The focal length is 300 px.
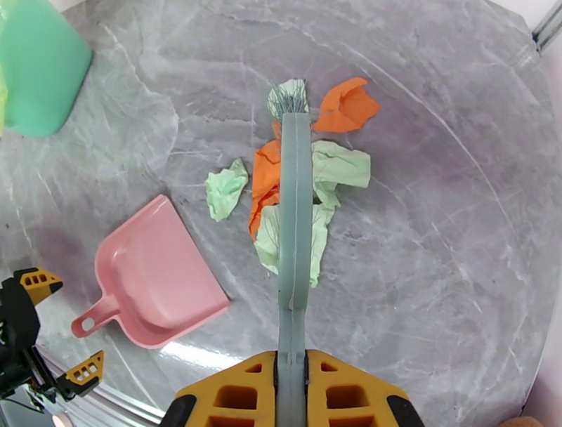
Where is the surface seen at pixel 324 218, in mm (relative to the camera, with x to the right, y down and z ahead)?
(36, 4, 290)

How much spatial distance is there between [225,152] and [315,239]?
135 mm

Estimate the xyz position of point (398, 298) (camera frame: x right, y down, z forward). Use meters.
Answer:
(0.114, 0.086, 0.283)

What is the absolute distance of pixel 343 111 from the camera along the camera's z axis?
29.9 cm

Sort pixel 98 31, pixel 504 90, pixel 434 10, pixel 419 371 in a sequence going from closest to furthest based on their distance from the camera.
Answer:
1. pixel 419 371
2. pixel 504 90
3. pixel 434 10
4. pixel 98 31

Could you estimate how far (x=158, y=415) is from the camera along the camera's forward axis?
0.970 feet

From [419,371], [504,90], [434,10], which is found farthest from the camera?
[434,10]

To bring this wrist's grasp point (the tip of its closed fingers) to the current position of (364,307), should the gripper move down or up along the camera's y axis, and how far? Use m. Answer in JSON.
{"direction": "down", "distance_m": 0.046}

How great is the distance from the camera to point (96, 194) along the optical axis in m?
0.330

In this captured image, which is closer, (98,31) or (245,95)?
(245,95)

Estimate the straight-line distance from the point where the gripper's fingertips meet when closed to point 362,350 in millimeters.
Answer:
225

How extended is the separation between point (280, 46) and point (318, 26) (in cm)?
6.0

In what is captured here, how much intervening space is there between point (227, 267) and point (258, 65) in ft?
0.779

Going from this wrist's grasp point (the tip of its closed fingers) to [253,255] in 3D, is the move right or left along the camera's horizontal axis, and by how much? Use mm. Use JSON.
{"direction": "left", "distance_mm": 38}

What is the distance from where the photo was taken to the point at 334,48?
1.042ft

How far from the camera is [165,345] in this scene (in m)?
0.302

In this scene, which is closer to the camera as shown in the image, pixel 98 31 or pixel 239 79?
pixel 239 79

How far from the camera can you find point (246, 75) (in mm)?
324

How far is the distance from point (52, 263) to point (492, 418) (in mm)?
682

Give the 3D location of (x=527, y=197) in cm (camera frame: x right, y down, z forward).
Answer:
(30.3, -2.1, 27.6)

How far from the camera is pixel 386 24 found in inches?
12.44

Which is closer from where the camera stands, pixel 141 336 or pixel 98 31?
pixel 141 336

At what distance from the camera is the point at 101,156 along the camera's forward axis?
335 mm

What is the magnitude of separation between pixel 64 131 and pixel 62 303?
0.878ft

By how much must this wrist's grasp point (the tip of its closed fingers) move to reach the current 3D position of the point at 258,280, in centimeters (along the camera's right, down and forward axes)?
(-3.2, 1.9, 20.9)

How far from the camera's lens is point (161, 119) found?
33.0cm

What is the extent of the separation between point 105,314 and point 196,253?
145mm
